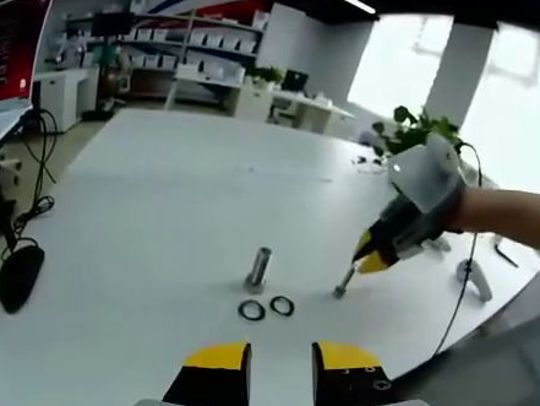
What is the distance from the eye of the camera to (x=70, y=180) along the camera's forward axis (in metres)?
0.45

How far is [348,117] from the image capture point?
352.7cm

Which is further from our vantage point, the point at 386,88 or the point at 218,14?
the point at 218,14

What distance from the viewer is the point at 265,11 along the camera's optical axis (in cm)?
452.4

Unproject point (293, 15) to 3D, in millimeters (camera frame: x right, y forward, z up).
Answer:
(469, 4619, 4165)

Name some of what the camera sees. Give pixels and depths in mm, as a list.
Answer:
- stud [258, 266]: 335 mm

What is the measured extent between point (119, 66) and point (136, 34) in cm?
132.6

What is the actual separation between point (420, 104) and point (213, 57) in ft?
13.35

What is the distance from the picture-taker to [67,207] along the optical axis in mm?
380

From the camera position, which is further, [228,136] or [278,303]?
[228,136]

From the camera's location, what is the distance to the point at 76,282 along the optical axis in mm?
266

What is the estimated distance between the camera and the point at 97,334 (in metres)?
0.22

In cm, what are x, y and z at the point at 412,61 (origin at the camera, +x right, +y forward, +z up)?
(194.5, 284.3, 202.7)

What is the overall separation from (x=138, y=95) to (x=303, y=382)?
18.960ft

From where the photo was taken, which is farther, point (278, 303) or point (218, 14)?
point (218, 14)

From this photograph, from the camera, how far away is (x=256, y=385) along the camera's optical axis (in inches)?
9.01

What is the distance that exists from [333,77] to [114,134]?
4865 millimetres

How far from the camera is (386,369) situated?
271 millimetres
